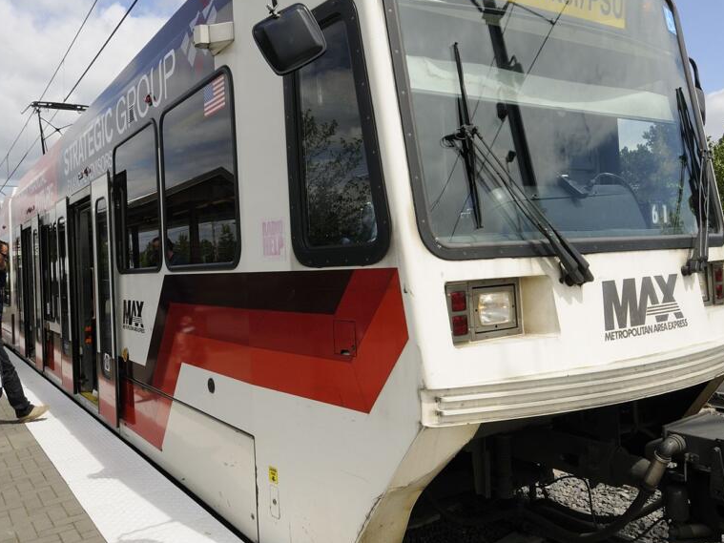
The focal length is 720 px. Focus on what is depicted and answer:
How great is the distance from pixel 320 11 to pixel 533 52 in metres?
0.99

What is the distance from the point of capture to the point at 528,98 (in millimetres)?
3208

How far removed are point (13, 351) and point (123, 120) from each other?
914cm

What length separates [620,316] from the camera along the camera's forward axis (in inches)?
125

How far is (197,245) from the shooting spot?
4.15 metres

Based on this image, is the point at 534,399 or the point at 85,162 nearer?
the point at 534,399

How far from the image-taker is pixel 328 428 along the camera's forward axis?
3.06m

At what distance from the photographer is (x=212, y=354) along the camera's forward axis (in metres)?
3.99

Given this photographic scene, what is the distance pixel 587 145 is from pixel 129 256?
3.48 meters

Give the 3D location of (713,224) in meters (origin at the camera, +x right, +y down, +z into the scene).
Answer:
(1.83, -0.25, 3.92)

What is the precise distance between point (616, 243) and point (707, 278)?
825mm

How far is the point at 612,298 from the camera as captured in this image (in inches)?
124

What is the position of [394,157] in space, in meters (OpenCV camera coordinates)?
(0.12, -0.44, 2.75)

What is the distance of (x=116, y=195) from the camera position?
18.9 ft

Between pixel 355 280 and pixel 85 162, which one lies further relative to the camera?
pixel 85 162

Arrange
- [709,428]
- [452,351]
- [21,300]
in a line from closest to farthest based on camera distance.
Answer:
1. [452,351]
2. [709,428]
3. [21,300]

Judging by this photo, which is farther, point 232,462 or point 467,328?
point 232,462

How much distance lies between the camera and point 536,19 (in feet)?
10.9

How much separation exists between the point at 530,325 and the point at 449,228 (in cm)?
54

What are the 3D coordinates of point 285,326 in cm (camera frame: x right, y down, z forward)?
(-35, 25, 330)

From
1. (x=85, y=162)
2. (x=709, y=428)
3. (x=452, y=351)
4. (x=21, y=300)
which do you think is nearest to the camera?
(x=452, y=351)

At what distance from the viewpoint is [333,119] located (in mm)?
3028

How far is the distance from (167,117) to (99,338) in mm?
2647
